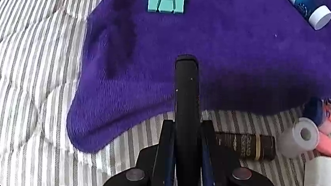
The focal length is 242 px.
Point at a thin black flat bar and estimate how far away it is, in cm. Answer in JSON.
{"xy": [186, 92], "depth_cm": 11.1}
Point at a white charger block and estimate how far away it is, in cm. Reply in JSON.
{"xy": [320, 173], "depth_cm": 17.0}
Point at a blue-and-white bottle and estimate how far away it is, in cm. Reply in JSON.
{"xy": [306, 3], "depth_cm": 29.9}
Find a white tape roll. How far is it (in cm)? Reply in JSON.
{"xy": [303, 137], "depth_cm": 19.0}
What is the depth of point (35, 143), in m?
0.17
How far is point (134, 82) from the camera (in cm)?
17.7
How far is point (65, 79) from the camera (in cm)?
21.0
